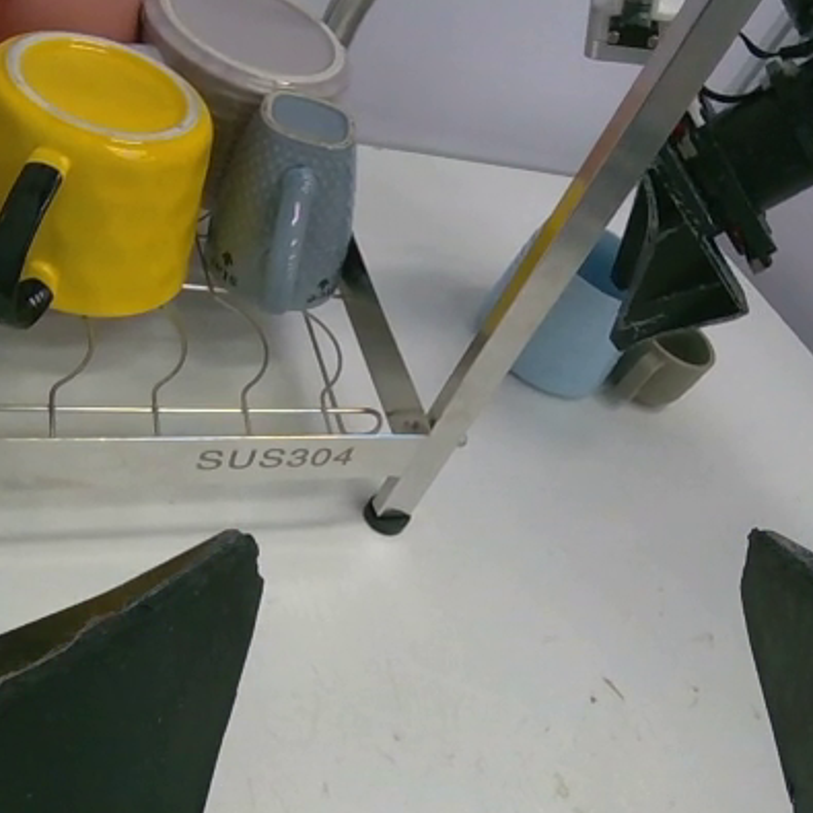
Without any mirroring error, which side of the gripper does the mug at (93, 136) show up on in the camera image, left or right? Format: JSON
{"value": "left"}
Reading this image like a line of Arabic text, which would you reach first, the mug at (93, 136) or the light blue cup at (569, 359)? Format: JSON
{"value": "the light blue cup"}
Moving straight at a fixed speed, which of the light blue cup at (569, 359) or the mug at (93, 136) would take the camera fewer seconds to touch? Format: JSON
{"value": "the mug"}
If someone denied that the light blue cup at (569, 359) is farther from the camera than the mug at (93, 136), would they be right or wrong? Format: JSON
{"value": "wrong"}
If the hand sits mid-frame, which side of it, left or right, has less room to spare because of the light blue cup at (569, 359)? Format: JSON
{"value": "right"}
